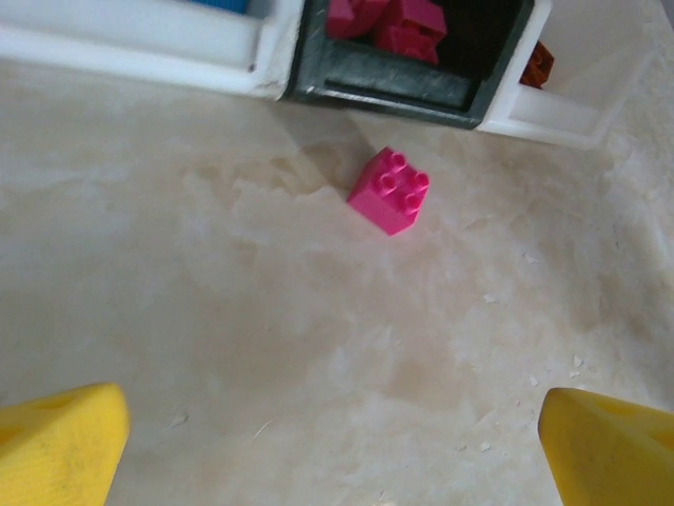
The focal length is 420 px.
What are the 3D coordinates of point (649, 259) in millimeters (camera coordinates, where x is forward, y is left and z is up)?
(346, -269, -3)

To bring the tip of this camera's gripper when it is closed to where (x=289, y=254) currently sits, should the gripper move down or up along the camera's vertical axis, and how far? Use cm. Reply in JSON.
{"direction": "up", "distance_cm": 3.5}

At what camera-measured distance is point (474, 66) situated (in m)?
0.227

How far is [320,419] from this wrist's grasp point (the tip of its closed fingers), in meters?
0.090

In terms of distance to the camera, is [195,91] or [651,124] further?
[651,124]

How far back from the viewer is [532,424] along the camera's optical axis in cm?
23.2

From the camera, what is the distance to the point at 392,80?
0.199 metres

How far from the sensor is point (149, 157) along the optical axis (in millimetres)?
173

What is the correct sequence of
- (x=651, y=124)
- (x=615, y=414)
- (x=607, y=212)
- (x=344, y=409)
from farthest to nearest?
(x=651, y=124) → (x=607, y=212) → (x=344, y=409) → (x=615, y=414)

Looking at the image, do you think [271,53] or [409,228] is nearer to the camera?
[271,53]

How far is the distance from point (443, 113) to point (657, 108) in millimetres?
379

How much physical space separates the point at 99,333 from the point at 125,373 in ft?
0.056

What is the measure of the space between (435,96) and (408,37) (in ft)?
0.148

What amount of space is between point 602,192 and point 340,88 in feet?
0.888

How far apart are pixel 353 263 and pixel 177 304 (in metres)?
0.085

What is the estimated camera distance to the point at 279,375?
0.173 meters

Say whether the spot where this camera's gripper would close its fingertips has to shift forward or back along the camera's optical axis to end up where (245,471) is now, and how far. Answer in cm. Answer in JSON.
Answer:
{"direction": "forward", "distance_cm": 6.3}

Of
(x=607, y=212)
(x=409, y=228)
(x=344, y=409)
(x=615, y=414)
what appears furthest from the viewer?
(x=607, y=212)

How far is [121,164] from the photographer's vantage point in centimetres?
16.7

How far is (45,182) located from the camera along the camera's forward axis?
0.152m

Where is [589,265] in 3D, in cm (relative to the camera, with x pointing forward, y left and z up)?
(30.2, -19.0, -0.6)

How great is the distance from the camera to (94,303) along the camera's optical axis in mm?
149

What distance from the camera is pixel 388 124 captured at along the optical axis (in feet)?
0.800

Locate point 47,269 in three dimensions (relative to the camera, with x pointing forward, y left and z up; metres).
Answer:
(0.145, 0.100, -0.005)

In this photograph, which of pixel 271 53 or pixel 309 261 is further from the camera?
pixel 309 261

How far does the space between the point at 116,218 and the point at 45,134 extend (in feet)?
0.135

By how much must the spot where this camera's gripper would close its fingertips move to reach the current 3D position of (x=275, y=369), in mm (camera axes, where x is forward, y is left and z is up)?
(79, 24, -13)
